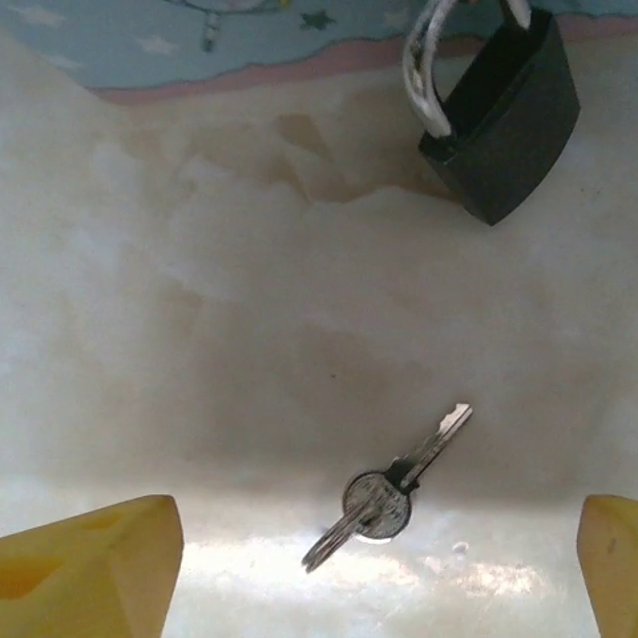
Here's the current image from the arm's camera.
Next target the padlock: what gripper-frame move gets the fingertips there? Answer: 2.1 centimetres right / 6.3 centimetres up / 2.9 centimetres forward
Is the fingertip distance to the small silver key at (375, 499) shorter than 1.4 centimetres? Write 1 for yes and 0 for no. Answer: 0
